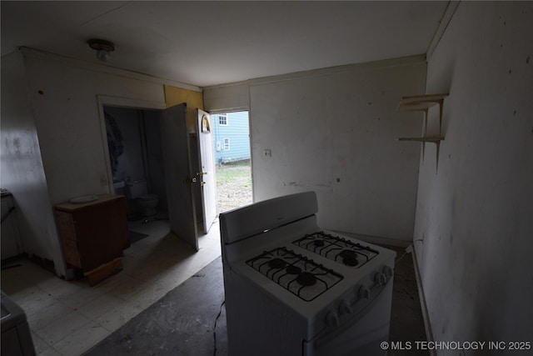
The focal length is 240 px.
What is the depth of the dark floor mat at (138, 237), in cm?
360.5
